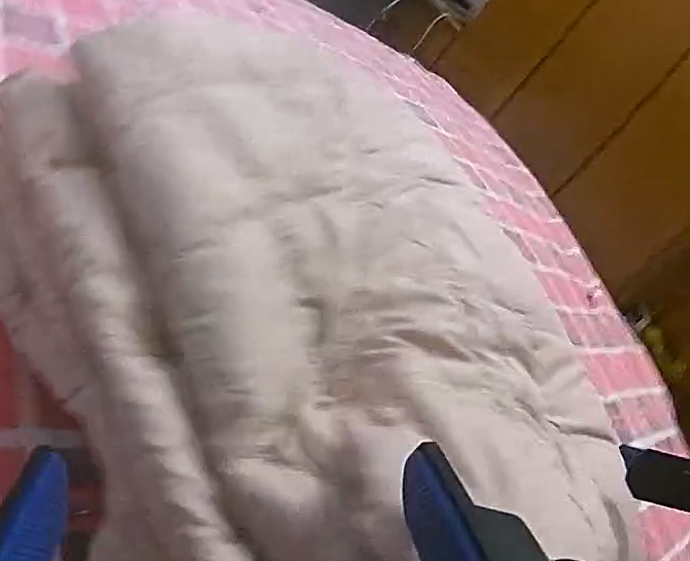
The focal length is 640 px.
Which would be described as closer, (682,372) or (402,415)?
(402,415)

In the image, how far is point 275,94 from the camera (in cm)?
20.9

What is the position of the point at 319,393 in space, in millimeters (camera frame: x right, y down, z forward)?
(-6, 28, 154)

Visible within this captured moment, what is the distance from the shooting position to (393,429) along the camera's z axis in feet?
0.485

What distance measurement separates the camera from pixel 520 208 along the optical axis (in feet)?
2.295

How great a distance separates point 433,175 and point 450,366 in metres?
0.109

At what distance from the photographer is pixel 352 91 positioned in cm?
25.8

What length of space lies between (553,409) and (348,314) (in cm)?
9.0

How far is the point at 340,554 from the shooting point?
0.125m

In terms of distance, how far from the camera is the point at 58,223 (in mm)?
153

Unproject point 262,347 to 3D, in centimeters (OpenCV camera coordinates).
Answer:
(-2.0, 1.6, 14.7)

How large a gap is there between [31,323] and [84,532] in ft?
0.222

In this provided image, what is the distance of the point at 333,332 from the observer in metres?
0.169

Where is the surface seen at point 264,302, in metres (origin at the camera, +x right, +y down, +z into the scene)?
(-0.020, 0.005, 0.154)

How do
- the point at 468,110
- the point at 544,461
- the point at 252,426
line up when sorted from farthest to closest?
the point at 468,110
the point at 544,461
the point at 252,426

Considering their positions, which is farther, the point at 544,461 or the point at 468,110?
the point at 468,110

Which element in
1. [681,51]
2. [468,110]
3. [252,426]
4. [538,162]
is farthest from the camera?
[538,162]

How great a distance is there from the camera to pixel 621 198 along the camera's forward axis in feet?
5.252

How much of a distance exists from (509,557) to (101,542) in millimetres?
118

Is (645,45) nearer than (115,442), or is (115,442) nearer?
(115,442)

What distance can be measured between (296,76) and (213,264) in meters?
0.107

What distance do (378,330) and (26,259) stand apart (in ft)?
0.355

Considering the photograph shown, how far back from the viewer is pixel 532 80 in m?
1.828
